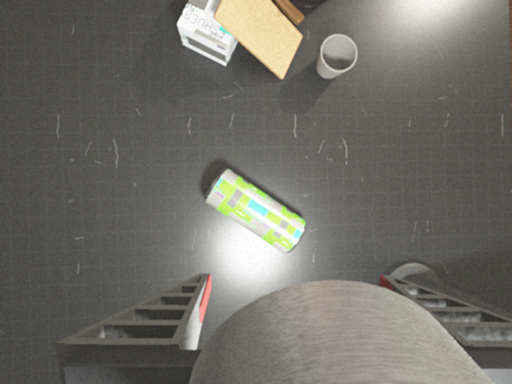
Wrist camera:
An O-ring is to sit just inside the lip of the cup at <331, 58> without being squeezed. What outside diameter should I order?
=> 4.7 cm.
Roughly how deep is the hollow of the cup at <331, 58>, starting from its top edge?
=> 3.9 cm.
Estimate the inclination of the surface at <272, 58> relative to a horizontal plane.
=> 35 deg.
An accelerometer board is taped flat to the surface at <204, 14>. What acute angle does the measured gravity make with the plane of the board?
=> 90 deg.
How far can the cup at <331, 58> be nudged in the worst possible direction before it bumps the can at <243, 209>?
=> 18.4 cm.
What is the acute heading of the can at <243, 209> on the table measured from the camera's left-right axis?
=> 34 deg.
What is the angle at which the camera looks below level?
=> 85 deg.
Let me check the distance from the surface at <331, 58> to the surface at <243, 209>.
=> 25.5 cm.
